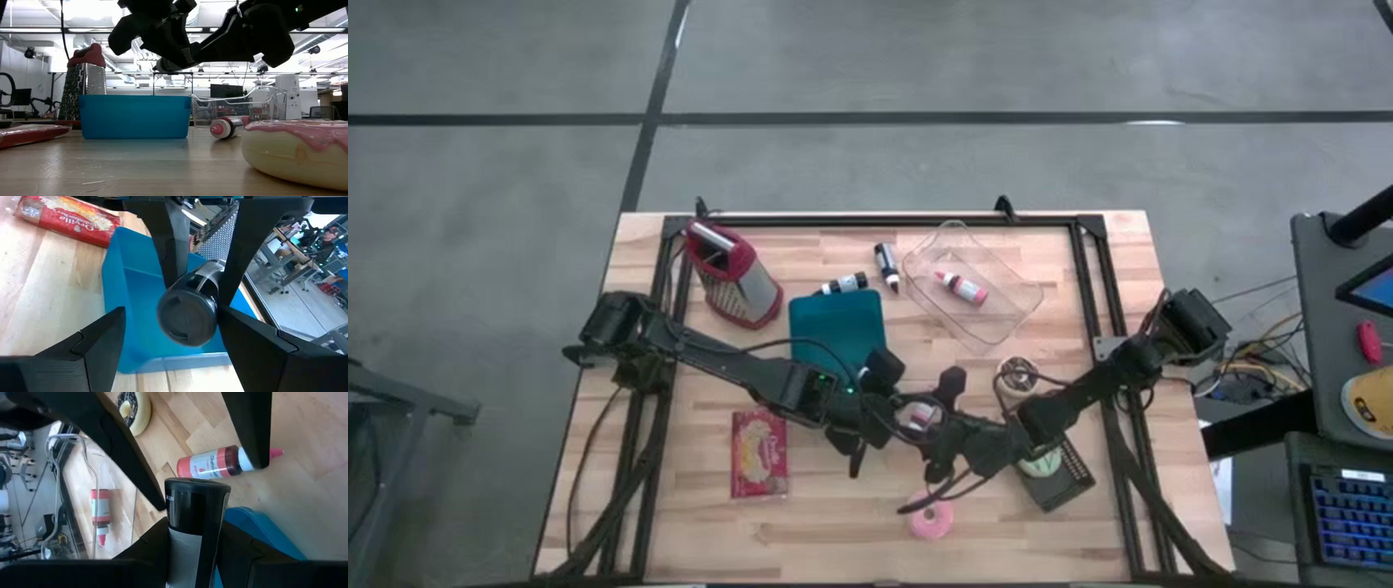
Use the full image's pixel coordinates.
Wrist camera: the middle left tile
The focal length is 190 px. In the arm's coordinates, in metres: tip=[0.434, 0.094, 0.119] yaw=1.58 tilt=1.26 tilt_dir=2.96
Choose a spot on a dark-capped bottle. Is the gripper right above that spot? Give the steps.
Dark-capped bottle: at (188, 314)
Where the gripper would land: (177, 317)
Offset right in the picture ~ 0.001 m
Offset up in the picture ~ -0.004 m
Picture right, in the arm's axes = (cos(yaw), sin(yaw)) = (cos(1.58), sin(1.58)) = (-0.009, 1.000)
Picture up, in the arm's axes = (-sin(yaw), cos(yaw)) = (-1.000, -0.009)
Move = offset right * picture right + offset up * picture up = 0.001 * (-0.009, 1.000) + (-0.004) * (-1.000, -0.009) = (0.004, 0.001) m
Target = tip + move = (0.434, 0.094) + (0.004, 0.001) = (0.438, 0.095) m
Distance to move = sqrt(0.004**2 + 0.001**2) = 0.004 m
Lined up (within 0.02 m)? 0.004 < 0.02, so yes
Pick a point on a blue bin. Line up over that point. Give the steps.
Blue bin: at (125, 285)
Where the gripper would land: (177, 317)
Offset right in the picture ~ -0.016 m
Offset up in the picture ~ 0.076 m
Picture right, in the arm's axes = (cos(yaw), sin(yaw)) = (cos(1.58), sin(1.58)) = (-0.009, 1.000)
Picture up, in the arm's axes = (-sin(yaw), cos(yaw)) = (-1.000, -0.009)
Move = offset right * picture right + offset up * picture up = -0.016 * (-0.009, 1.000) + 0.076 * (-1.000, -0.009) = (-0.076, -0.017) m
Target = tip + move = (0.434, 0.094) + (-0.076, -0.017) = (0.358, 0.077) m
Distance to move = sqrt((-0.076)**2 + (-0.017)**2) = 0.078 m
Lined up to begin with (within 0.02 m)? 0.078 >= 0.02, so no
